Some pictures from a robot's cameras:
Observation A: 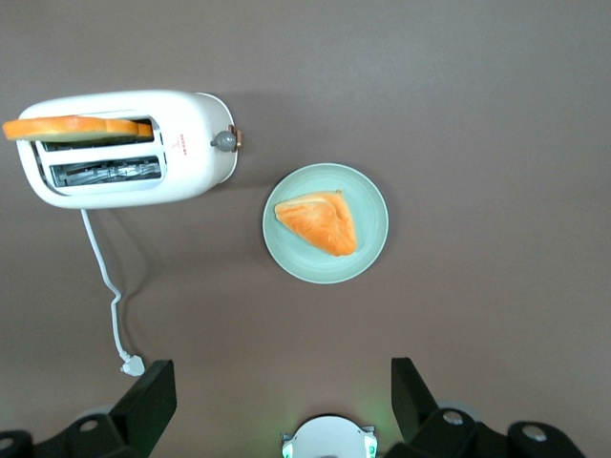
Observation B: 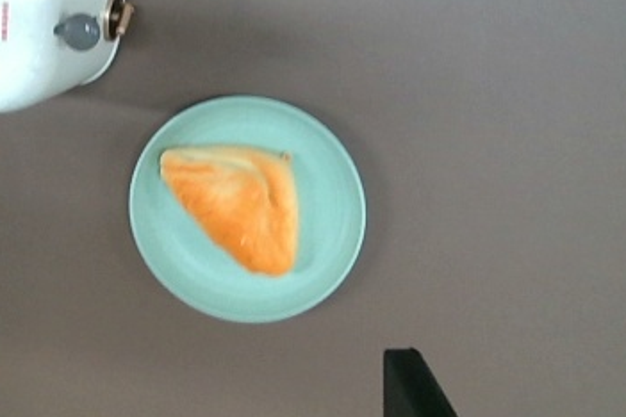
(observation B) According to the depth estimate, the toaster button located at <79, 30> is 43.4 centimetres from the camera.
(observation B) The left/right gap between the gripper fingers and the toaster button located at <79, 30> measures 8.7 centimetres to the left.
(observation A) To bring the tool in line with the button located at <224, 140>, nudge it left.
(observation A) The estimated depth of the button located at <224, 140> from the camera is 42.4 centimetres.
